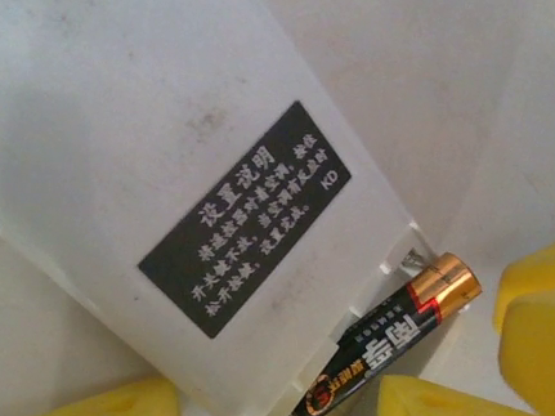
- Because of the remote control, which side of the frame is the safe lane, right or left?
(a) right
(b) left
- (a) right
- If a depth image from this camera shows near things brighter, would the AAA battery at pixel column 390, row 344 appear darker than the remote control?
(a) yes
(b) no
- (a) yes
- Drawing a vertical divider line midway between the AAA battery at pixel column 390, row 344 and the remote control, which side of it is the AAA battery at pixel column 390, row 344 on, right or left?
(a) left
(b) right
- (b) right
